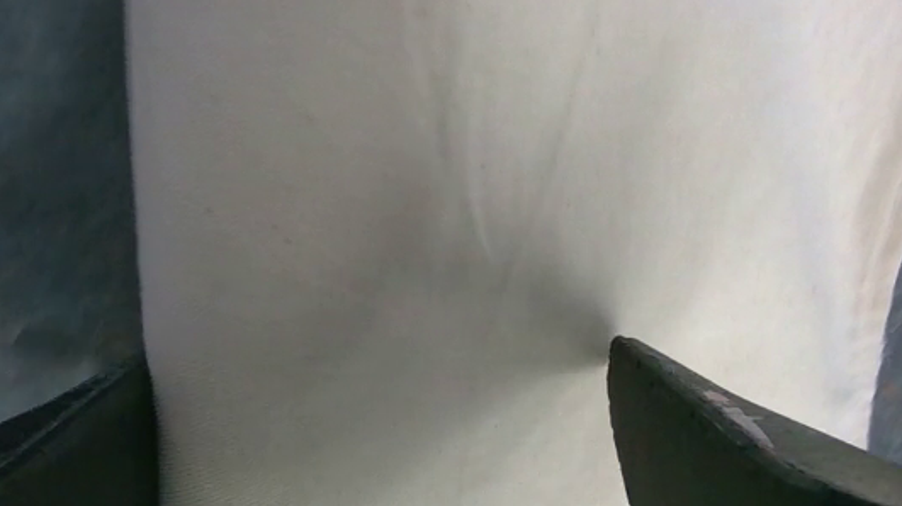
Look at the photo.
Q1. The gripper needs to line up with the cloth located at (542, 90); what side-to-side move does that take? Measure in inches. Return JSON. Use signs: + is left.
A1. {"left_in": -1.3}

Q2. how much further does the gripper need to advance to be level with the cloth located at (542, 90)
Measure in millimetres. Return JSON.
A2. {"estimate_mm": 54}

